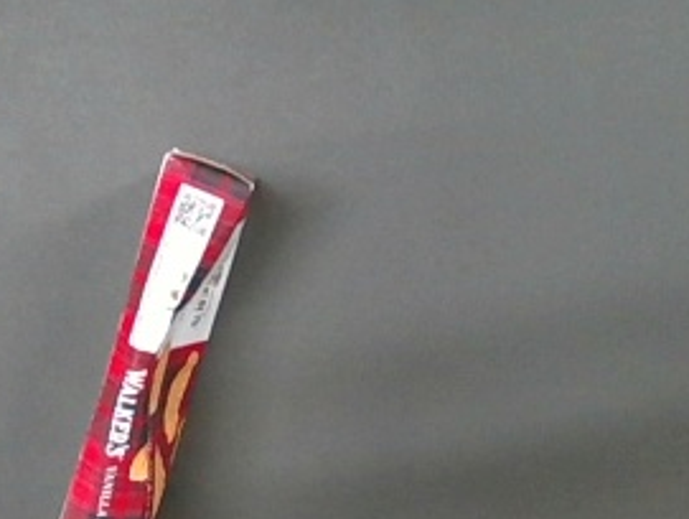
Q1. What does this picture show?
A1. A narrow red Walker's vanilla box with a white label lies on a plain grey surface, partly cut off by the bottom of the frame.

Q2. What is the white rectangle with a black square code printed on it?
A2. a label

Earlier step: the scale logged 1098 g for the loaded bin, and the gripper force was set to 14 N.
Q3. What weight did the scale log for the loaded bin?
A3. 1098 g

Q4. Distance of the red cookie box at pixel (153, 380) from the lens (inches)? Round it. Tell me briefly.
A4. About 17 inches from the camera.

Q5. How far are the spot at (250, 474) and the red cookie box at pixel (153, 380) from each other (inches)? Round it. Tell me briefly.
A5. Roughly 5 inches in a straight line.

Q6. what depth is the spot at (458, 176) at
[inches] Round it. Tell me briefly.
A6. That's 21 inches.

